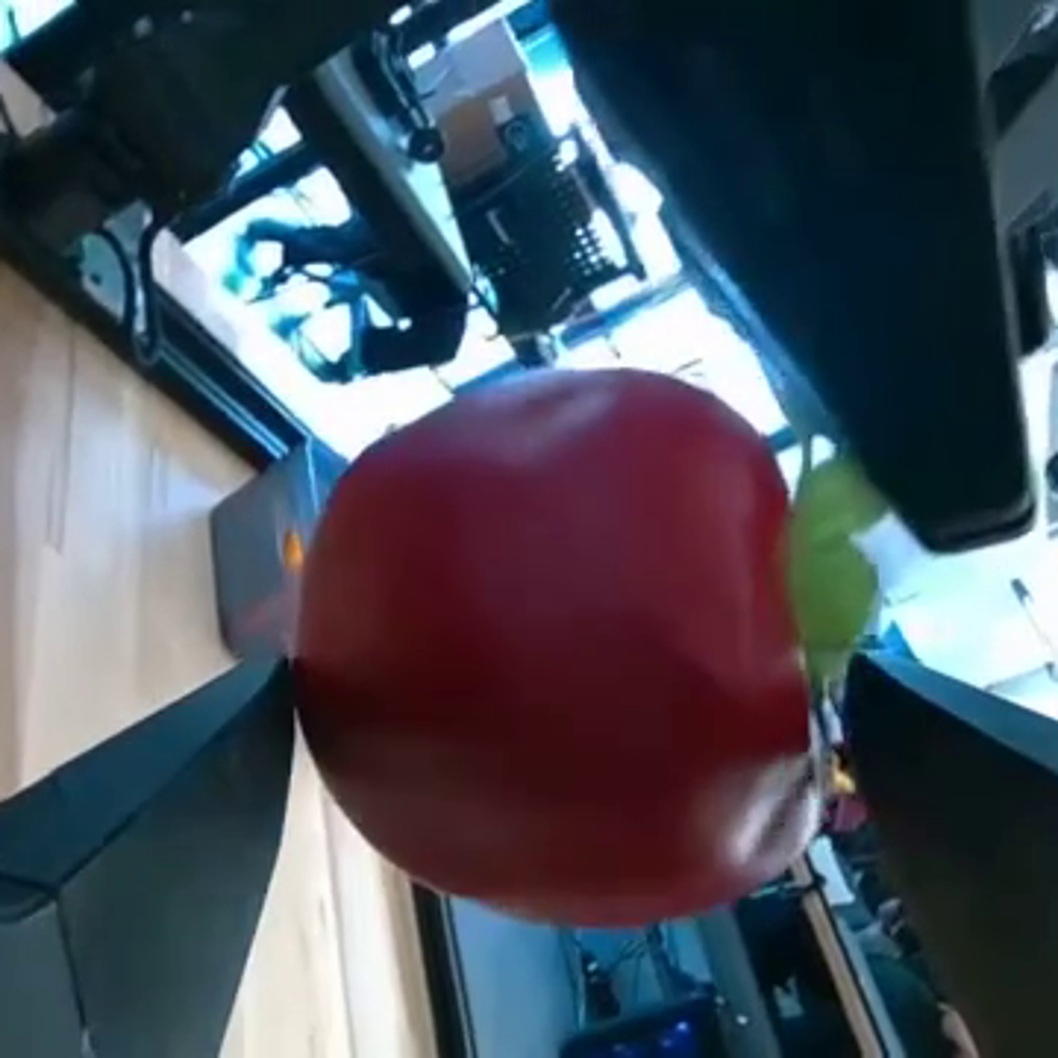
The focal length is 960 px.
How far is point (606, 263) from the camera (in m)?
2.580
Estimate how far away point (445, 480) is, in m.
0.100
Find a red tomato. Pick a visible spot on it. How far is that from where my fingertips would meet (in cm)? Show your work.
Where the fingertips would meet: at (588, 696), depth ≈ 10.9 cm
Red tomato: at (553, 677), depth ≈ 9.4 cm
Ahead = object depth − fingertip depth = 9.4 − 10.9 = -1.5 cm
Right of the fingertips ≈ -0.5 cm
Down from the fingertips ≈ -0.4 cm
Total distance = √(ahead² + right² + down²) = √((-1.5)² + (-0.5)² + (-0.4)²) = 1.6 cm
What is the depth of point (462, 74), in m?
2.326
